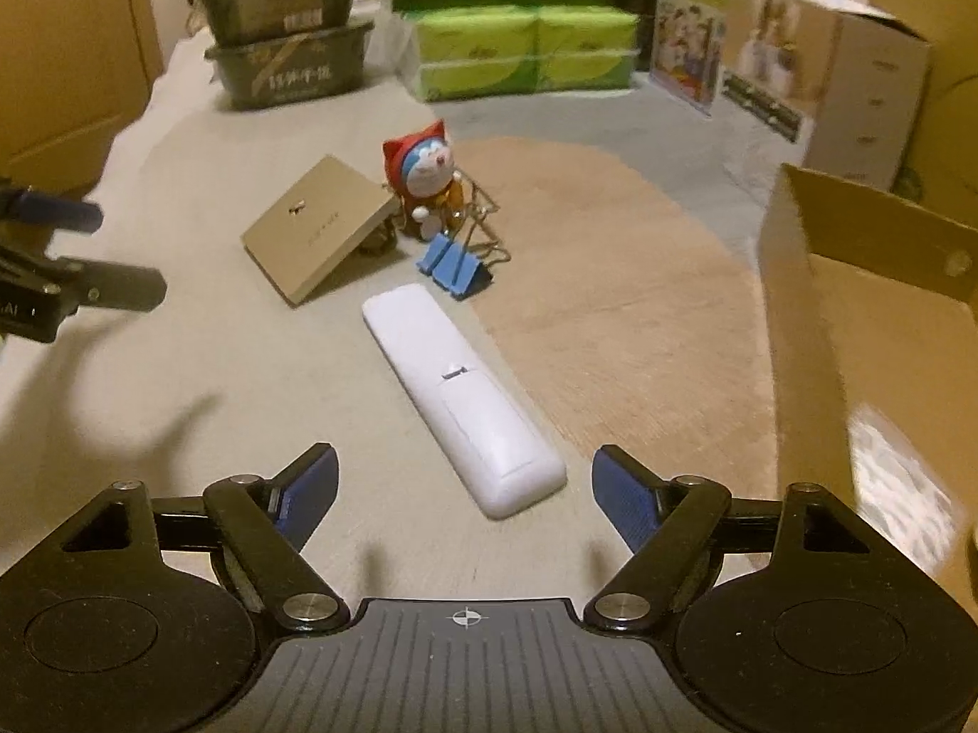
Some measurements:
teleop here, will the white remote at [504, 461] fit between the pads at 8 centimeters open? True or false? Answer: true
